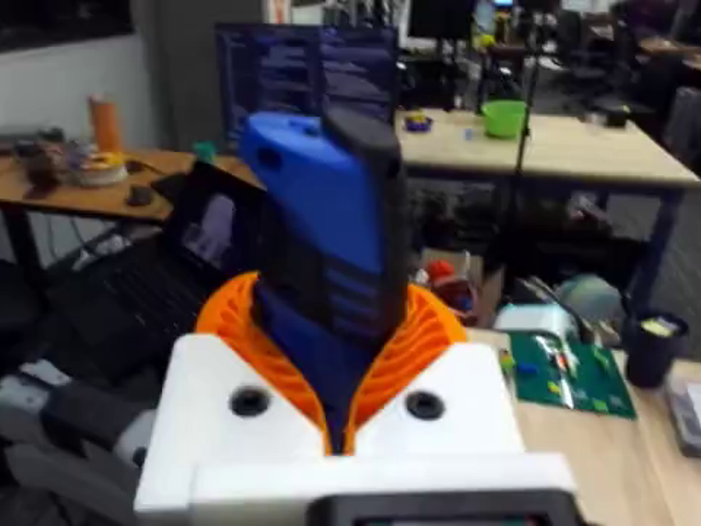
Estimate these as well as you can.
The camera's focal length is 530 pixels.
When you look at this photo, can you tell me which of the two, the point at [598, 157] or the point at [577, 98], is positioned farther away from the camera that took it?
the point at [577, 98]

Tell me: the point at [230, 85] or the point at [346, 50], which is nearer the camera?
the point at [346, 50]

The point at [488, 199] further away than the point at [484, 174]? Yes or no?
yes

